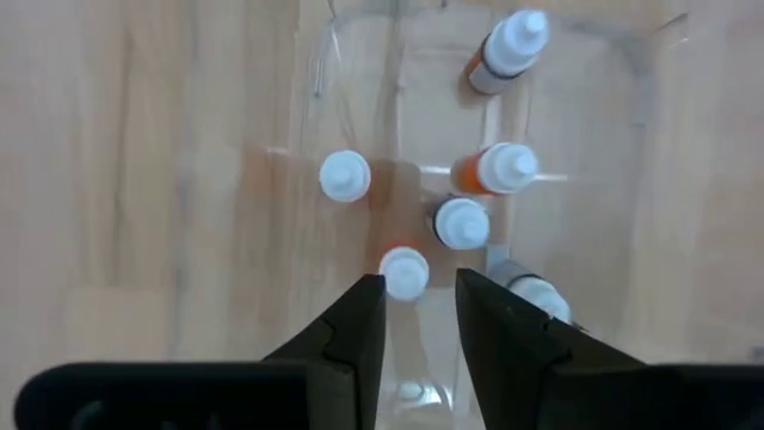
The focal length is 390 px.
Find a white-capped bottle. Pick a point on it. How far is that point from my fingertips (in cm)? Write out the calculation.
Where the fingertips would meet: pixel (421, 283), depth ≈ 10.9 cm
White-capped bottle: pixel (505, 57), depth ≈ 12.7 cm
Ahead = object depth - fingertip depth = 12.7 - 10.9 = 1.8 cm
Right of the fingertips ≈ 3.0 cm
Down from the fingertips ≈ -7.1 cm
Distance = sqrt(ahead^2 + right^2 + down^2) = sqrt(1.8^2 + 3.0^2 + (-7.1)^2) = 7.9 cm
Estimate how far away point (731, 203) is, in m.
0.167
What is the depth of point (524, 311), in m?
0.076
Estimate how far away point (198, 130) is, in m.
0.164
